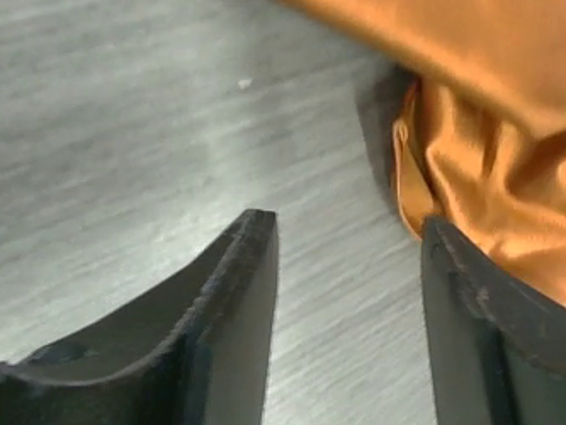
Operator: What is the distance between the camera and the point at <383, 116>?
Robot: The z-distance from the camera to the point at <383, 116> is 220 mm.
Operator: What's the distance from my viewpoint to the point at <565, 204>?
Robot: The camera's distance to the point at <565, 204> comes out to 226 mm.
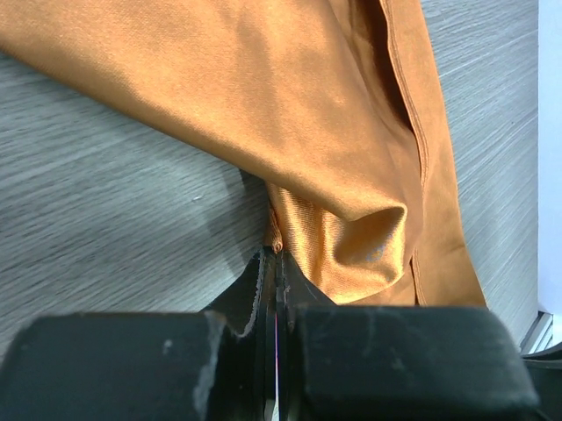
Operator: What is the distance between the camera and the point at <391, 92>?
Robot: The z-distance from the camera to the point at <391, 92> is 208 mm.
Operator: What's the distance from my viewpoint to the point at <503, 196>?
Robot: The camera's distance to the point at <503, 196> comes out to 356 mm.
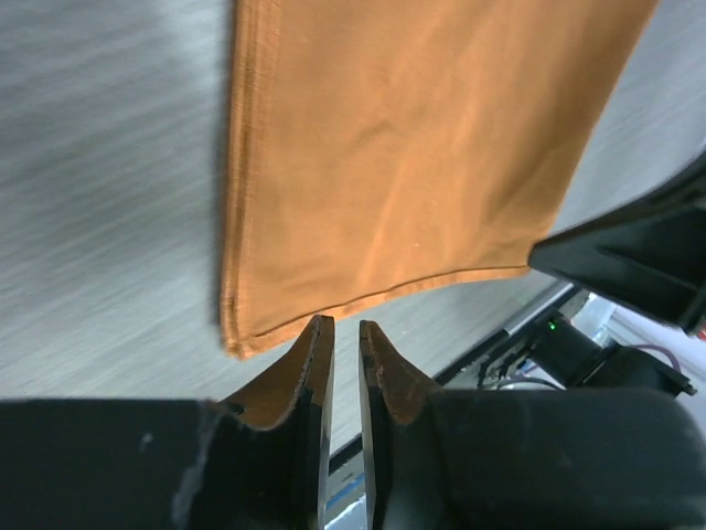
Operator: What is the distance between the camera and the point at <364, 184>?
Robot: The z-distance from the camera to the point at <364, 184> is 195 mm.
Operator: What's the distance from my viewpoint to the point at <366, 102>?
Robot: The camera's distance to the point at <366, 102> comes out to 167 mm.
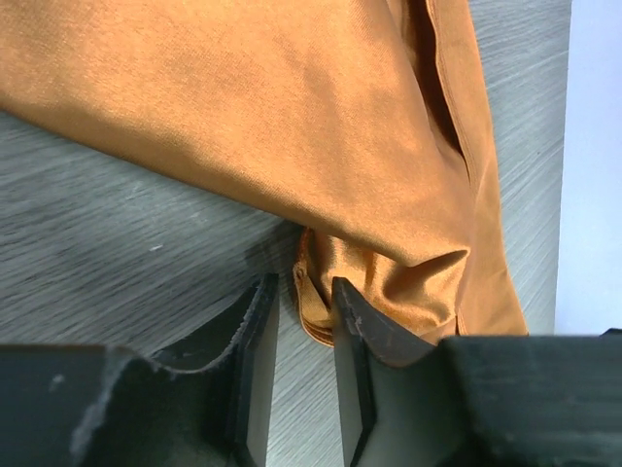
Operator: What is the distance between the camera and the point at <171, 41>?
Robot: The z-distance from the camera to the point at <171, 41> is 96 mm.
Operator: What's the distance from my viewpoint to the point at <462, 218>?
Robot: The camera's distance to the point at <462, 218> comes out to 158 mm.
